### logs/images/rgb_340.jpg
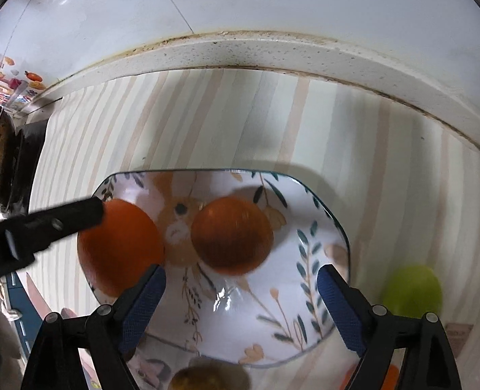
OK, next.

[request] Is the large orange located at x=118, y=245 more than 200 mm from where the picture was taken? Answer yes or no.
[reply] no
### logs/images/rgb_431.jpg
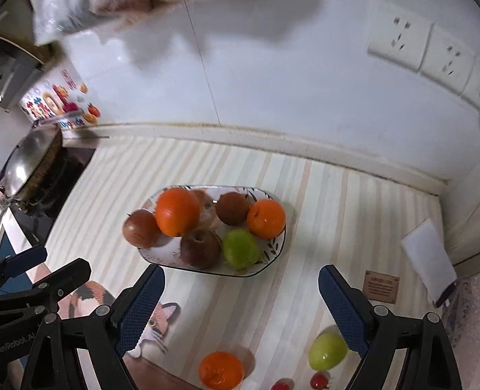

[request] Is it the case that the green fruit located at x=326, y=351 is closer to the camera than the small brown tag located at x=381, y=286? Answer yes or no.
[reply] yes
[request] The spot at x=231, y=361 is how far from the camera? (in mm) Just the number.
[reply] 219
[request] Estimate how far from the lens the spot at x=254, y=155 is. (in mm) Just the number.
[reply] 451
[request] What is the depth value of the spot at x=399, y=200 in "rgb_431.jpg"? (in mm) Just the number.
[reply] 346
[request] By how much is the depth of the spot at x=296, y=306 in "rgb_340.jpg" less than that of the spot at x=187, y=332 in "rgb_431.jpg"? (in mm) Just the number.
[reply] 133
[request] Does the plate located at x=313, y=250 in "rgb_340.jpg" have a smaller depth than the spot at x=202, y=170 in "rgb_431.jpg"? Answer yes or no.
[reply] yes
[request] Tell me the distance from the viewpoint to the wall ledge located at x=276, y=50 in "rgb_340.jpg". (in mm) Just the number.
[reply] 165
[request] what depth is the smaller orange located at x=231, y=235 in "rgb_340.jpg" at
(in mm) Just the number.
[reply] 120
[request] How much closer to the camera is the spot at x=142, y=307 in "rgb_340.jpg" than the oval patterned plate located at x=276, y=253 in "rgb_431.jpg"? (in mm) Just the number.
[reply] 229
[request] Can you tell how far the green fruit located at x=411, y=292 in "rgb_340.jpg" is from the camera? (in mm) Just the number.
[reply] 127
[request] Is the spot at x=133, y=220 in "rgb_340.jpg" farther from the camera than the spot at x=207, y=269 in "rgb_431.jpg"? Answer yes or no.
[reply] no
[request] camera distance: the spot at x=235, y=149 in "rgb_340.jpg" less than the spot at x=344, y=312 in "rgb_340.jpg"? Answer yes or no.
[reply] no
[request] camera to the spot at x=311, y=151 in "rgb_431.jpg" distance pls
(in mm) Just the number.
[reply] 410
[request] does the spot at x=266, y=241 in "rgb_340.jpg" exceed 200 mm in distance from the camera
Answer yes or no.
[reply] no
